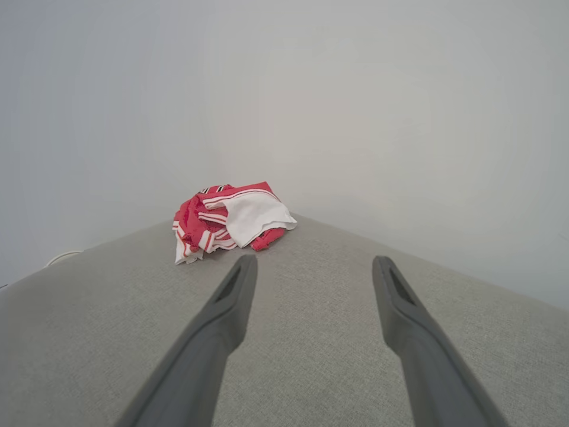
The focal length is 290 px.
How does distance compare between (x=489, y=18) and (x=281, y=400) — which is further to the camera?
(x=489, y=18)

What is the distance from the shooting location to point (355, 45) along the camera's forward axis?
543 mm

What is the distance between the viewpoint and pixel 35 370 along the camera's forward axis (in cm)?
31.2

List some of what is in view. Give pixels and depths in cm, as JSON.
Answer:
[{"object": "garment", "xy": [229, 219], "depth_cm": 46.3}]

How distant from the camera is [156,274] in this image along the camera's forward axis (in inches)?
16.50

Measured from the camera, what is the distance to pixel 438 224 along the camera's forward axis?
55.1 centimetres

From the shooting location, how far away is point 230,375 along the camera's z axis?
0.883 ft

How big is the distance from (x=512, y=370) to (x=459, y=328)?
0.06m

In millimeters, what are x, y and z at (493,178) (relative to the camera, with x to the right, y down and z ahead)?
(355, -60, 465)

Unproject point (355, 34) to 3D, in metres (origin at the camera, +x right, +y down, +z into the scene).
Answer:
(0.134, -0.338, 0.537)

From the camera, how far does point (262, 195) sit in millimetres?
505

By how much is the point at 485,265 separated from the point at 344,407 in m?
0.44

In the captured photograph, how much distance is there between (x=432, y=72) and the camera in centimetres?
47.3

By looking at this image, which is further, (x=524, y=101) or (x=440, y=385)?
(x=524, y=101)

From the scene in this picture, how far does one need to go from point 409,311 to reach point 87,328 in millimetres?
390

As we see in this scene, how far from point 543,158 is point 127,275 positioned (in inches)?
25.34

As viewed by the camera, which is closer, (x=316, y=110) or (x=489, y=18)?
(x=489, y=18)

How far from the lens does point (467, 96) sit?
451 mm
